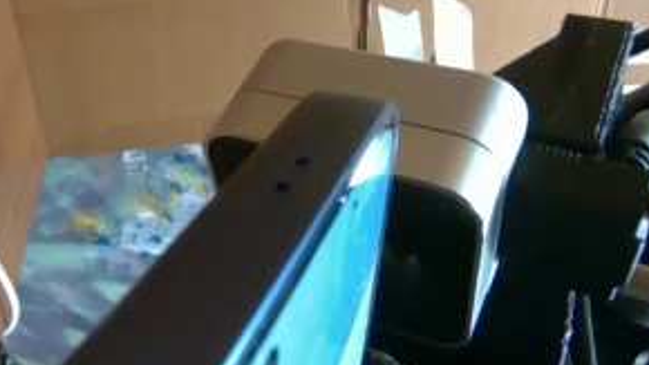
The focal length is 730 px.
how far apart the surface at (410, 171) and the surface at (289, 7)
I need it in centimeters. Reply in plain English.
The real-world distance between the surface at (410, 171) and the surface at (289, 7) is approximately 85.9 centimeters.
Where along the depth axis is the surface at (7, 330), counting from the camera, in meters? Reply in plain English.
The estimated depth of the surface at (7, 330) from the camera is 0.687 meters.
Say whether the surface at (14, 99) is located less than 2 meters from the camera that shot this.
Yes.
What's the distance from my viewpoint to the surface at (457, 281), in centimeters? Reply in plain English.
The distance from the camera to the surface at (457, 281) is 11.6 centimeters.
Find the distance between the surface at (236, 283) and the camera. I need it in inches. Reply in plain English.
Looking through the camera, the surface at (236, 283) is about 2.5 inches away.
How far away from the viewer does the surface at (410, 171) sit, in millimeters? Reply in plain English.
Measured from the camera, the surface at (410, 171) is 103 millimeters away.
